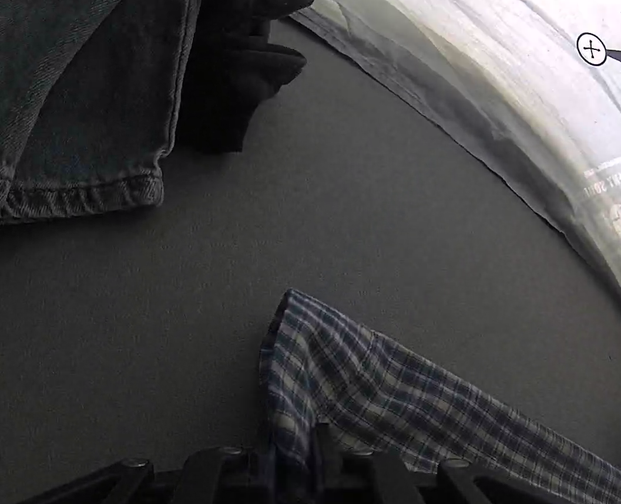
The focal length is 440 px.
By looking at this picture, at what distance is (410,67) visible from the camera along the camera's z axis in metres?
0.376

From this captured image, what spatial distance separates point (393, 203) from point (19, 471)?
0.248m

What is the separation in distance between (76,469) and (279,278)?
12.5 centimetres

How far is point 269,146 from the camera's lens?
0.872ft

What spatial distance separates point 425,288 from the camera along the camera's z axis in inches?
9.45

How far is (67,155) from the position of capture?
17.5 centimetres

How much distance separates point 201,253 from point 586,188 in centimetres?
34.1

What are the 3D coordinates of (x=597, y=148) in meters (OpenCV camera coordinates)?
(0.250, -0.102, 0.320)

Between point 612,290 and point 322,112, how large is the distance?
0.972ft

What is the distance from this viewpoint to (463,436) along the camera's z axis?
7.01 inches

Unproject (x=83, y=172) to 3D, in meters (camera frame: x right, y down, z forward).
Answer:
(-0.104, -0.040, 0.182)

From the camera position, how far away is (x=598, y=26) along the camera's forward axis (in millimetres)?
262

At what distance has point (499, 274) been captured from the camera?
0.275 meters

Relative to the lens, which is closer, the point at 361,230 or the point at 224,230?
the point at 224,230

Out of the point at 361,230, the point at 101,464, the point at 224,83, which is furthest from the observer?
the point at 361,230

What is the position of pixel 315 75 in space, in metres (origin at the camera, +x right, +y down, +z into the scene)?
(0.005, -0.147, 0.343)

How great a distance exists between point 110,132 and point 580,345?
32.4cm

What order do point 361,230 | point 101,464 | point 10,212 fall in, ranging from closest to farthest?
point 101,464 < point 10,212 < point 361,230

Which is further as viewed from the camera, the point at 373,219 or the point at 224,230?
the point at 373,219

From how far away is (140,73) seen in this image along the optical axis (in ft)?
0.592

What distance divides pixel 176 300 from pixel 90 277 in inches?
1.60

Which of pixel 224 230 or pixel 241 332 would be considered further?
pixel 224 230

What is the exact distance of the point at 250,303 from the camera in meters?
0.196
